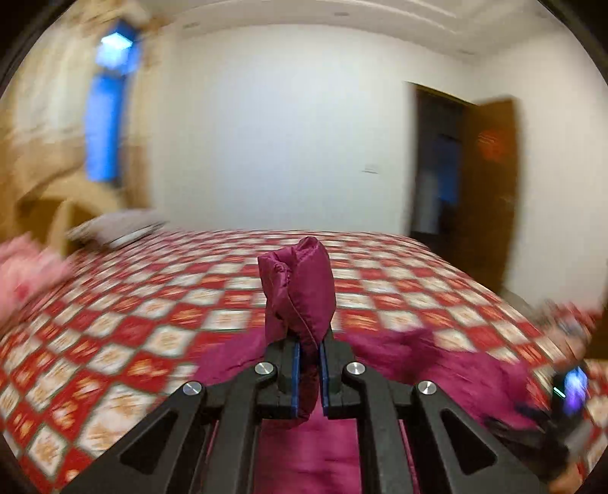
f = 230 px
Please give distance of the spot at (119,151) from the spot at (165,146). I need it in metres. -> 0.55
Roughly how far is the spot at (133,188) from the spot at (342,70) in the actual scene in metres? -> 2.01
What's the range from the camera to the spot at (165,146) in metres? -> 1.64
